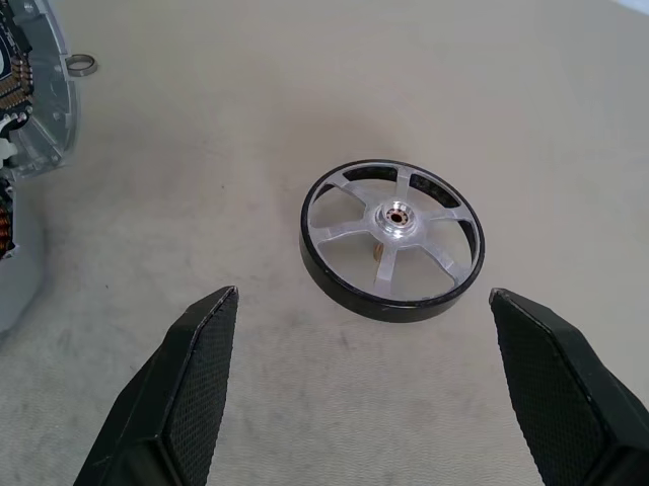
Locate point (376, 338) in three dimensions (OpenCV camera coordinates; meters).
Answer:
(0.026, 0.043, 0.181)

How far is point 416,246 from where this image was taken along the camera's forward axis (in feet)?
0.618

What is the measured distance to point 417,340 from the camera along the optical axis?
0.182 metres

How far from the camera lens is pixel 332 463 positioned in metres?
0.153

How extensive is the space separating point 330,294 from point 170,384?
0.123 meters

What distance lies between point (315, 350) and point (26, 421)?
0.371 ft

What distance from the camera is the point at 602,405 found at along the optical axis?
0.063 metres

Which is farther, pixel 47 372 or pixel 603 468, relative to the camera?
pixel 47 372

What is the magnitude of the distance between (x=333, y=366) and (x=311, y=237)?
5.8 centimetres

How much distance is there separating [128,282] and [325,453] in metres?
0.113

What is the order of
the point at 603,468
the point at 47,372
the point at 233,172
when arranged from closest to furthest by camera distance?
the point at 603,468
the point at 47,372
the point at 233,172

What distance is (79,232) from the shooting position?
192 millimetres

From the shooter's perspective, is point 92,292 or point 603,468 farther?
point 92,292

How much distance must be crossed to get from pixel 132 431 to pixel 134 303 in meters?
0.129

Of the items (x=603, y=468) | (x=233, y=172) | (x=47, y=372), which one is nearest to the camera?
(x=603, y=468)

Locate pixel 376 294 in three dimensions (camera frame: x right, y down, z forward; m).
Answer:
(0.025, 0.023, 0.177)

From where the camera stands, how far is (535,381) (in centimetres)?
7.9

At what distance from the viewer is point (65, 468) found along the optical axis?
0.144 metres

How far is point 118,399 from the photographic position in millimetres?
67

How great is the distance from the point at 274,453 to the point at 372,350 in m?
0.058

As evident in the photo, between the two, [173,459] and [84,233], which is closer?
[173,459]

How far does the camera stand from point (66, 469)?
0.144m

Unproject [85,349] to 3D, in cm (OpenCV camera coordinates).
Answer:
(-9.7, 4.4, 16.4)
